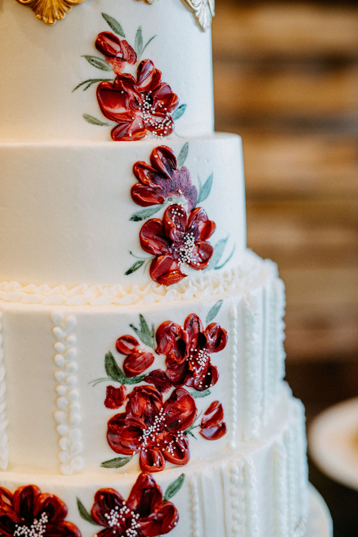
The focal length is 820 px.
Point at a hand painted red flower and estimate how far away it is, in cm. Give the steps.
Pixel: (153, 427)
Edge pixels: (111, 448), (195, 408)
Size in pixels = √((195 − 111)² + (448 − 408)²) = 93 px
Real size ≈ 6.6 cm
Depth = focal length × real size / size in pixels = 820 × 6.6 / 93 = 58.2 cm
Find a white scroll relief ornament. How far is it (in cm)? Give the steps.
Pixel: (67, 393)
Edge pixels: (60, 311), (70, 472)
Size in pixels = √((70 − 60)² + (472 − 311)²) = 161 px
Real size ≈ 11.3 cm
Depth = focal length × real size / size in pixels = 820 × 11.3 / 161 = 57.6 cm
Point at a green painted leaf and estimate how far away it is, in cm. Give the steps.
Pixel: (91, 82)
Edge pixels: (72, 89), (112, 78)
Size in pixels = √((112 − 72)² + (89 − 78)²) = 41 px
Real size ≈ 2.9 cm
Depth = focal length × real size / size in pixels = 820 × 2.9 / 41 = 58.0 cm
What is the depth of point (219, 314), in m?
0.607
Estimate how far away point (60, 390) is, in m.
0.569
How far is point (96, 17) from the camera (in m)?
0.581
